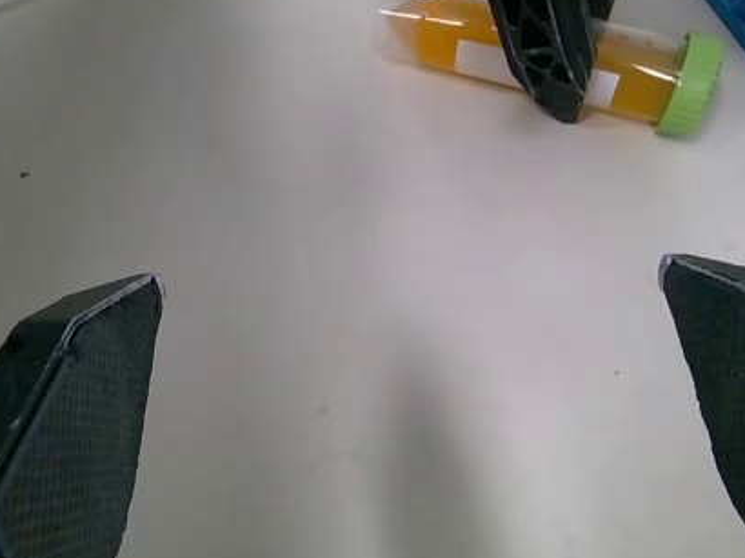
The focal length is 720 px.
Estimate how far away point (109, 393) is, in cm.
7.9
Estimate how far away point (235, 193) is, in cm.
21.9
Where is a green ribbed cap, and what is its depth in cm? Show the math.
Pixel: (698, 86)
Edges: (676, 137), (712, 36)
Apparent size = sqrt((712 - 676)^2 + (137 - 36)^2) = 107 px
True size ≈ 3.5 cm
Depth = focal length * true size / apparent size = 720 * 3.5 / 107 = 23.6 cm
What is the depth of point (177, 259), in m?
0.203
